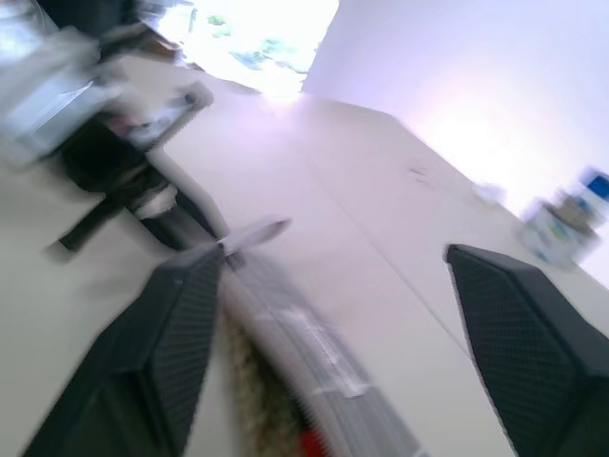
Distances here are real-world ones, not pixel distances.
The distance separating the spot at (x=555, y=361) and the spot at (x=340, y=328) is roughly 209 millimetres.
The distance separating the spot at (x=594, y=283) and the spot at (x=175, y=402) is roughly 656 millimetres.
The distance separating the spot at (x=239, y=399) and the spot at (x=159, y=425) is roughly 152 millimetres.
